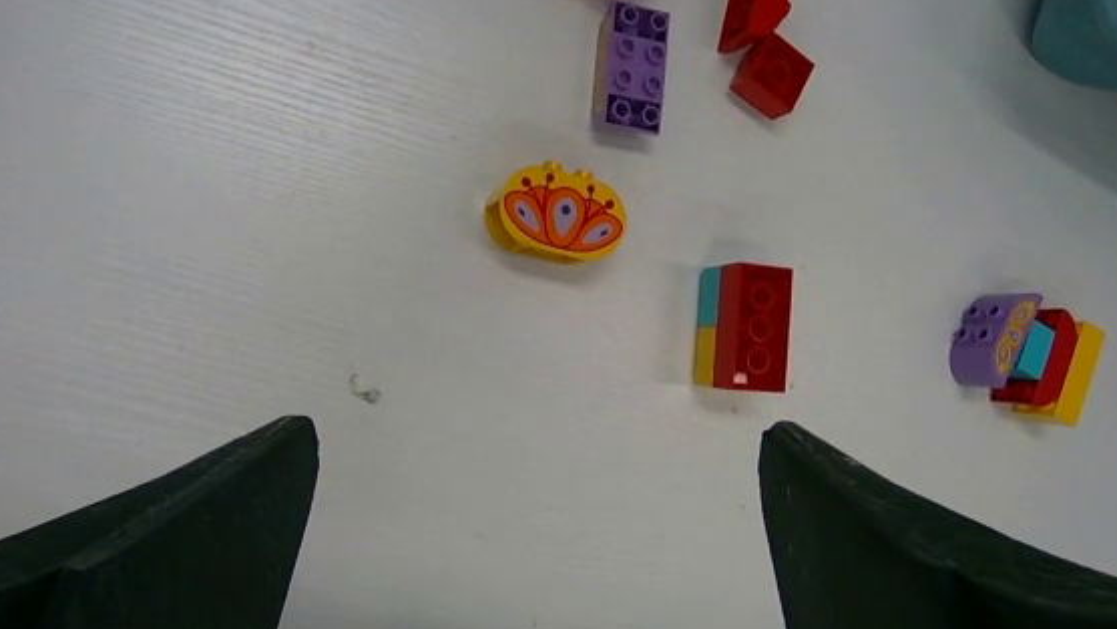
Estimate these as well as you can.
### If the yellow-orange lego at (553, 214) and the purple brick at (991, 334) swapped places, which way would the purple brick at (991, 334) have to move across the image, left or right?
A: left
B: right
A

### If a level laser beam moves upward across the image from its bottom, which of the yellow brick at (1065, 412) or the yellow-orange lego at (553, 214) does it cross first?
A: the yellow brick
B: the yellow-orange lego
A

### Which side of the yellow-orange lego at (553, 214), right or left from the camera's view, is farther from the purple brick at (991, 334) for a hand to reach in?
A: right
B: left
B

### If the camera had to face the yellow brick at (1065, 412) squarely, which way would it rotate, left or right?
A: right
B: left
A

